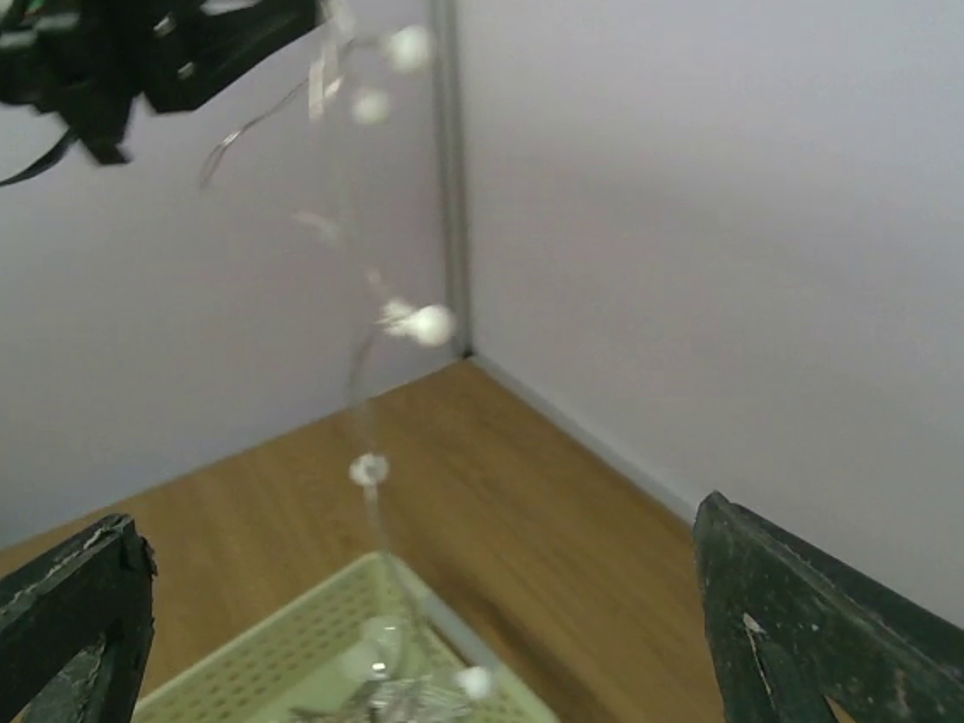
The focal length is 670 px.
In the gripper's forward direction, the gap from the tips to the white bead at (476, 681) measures 0.233 metres.
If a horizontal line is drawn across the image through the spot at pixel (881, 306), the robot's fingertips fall below it.
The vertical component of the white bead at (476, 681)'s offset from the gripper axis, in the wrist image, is 0.361 metres down.
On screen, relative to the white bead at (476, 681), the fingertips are higher.
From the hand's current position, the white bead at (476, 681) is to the right.
